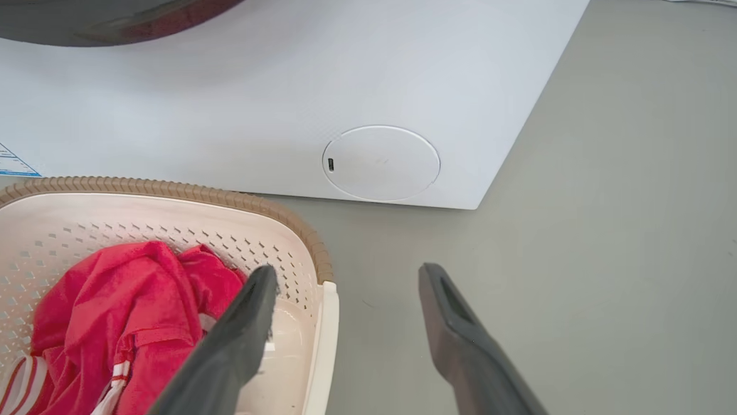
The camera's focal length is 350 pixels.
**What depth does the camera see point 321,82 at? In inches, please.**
10.8 in

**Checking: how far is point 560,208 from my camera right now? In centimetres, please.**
42.0 cm

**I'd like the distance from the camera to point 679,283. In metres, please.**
0.362 m

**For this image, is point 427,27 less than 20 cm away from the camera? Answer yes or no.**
no

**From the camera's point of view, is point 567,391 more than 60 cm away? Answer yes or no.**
no

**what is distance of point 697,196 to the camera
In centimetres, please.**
42.1 cm

